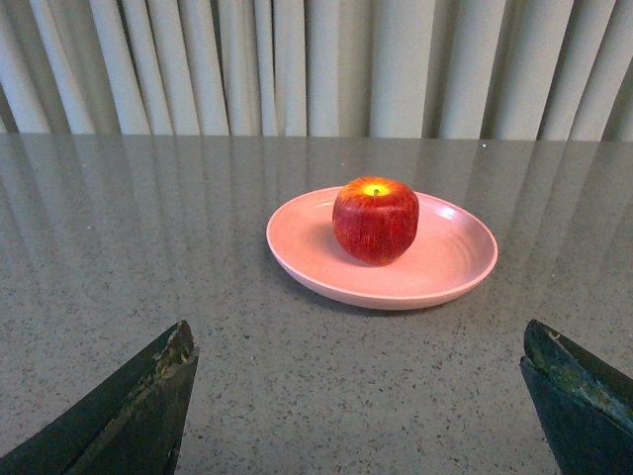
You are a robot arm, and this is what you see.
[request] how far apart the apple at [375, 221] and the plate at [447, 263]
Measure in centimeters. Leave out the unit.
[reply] 8.7
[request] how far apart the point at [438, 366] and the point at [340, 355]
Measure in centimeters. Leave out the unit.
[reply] 6.1
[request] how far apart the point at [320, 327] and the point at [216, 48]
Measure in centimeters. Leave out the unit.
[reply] 55.8
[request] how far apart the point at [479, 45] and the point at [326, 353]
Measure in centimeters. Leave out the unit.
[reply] 60.4
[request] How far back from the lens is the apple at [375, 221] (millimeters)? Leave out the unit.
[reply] 300
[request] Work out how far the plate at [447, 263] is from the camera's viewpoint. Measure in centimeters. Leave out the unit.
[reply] 34.0
